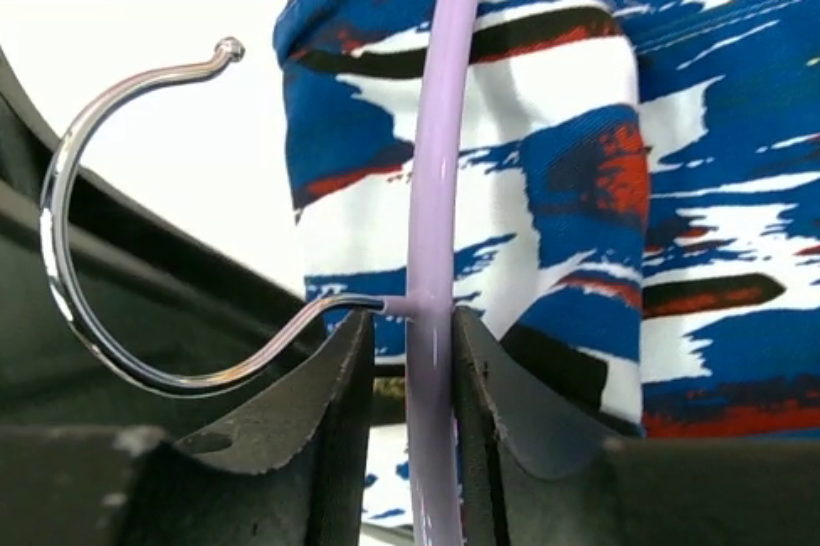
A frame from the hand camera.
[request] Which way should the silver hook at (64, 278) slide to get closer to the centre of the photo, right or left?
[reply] right
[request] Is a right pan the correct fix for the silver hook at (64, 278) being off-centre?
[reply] no
